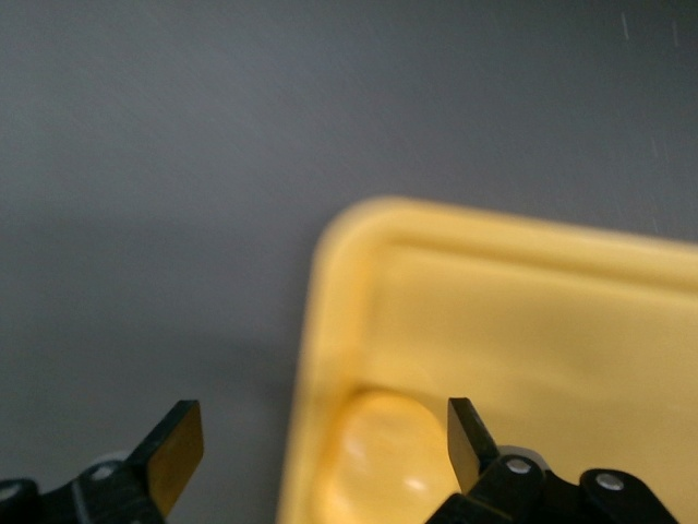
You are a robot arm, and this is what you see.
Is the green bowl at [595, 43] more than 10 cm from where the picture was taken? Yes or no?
not found
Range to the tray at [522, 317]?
22.0 cm
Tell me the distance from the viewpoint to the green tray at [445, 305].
green tray not found
